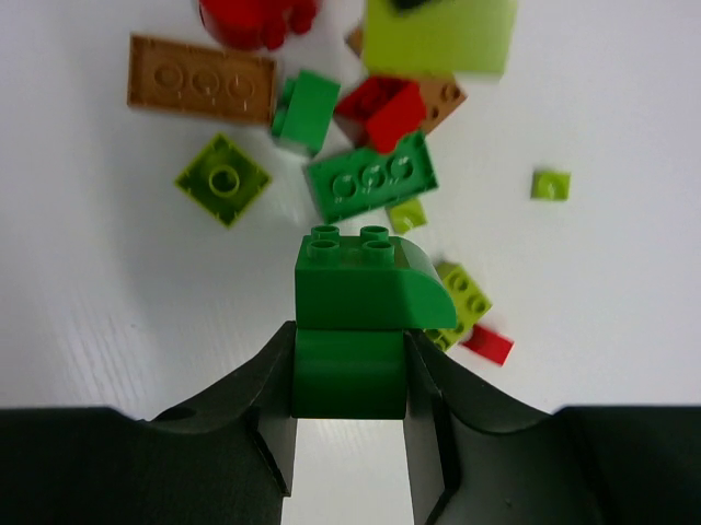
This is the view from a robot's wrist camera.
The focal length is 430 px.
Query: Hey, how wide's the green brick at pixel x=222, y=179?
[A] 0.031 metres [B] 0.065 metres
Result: A
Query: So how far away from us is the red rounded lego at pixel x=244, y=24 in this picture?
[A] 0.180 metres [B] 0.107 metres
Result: A
